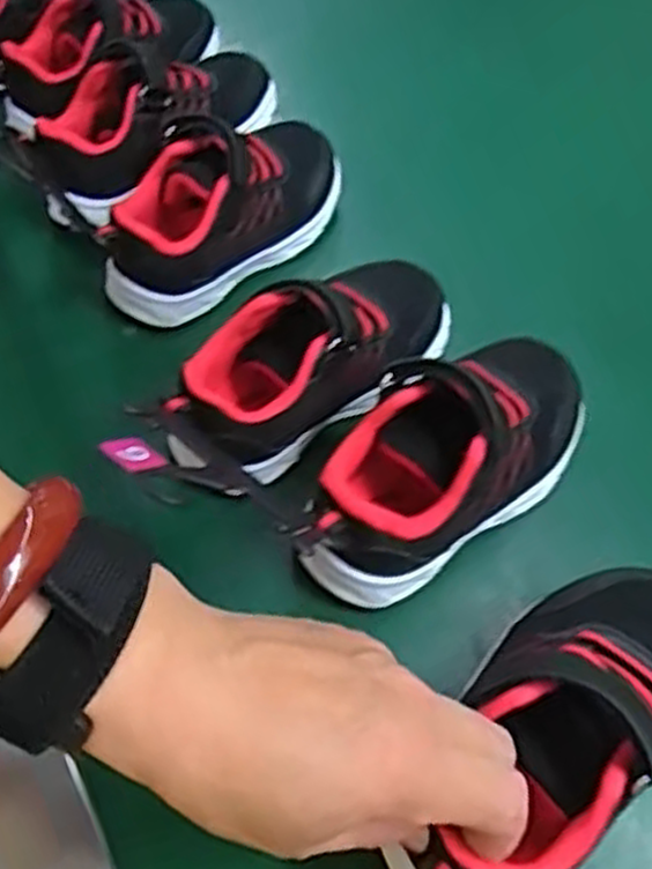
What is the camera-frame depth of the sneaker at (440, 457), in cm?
38.6
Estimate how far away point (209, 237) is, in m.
0.444
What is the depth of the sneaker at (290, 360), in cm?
41.1
